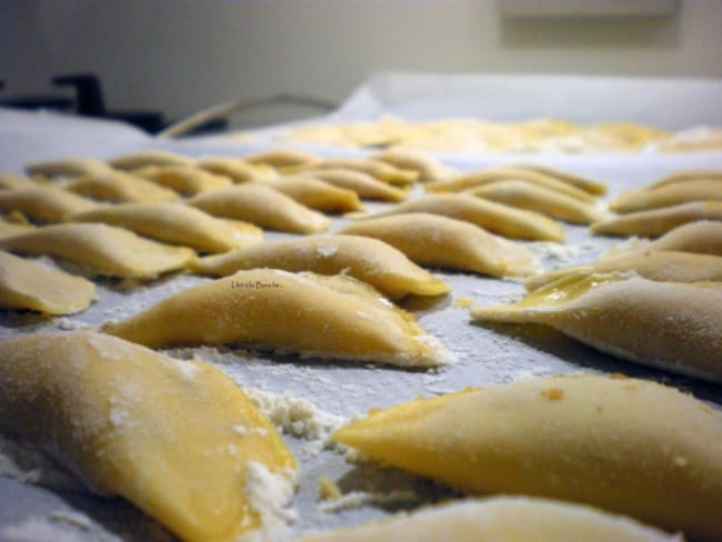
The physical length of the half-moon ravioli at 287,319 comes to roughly 2.8in.
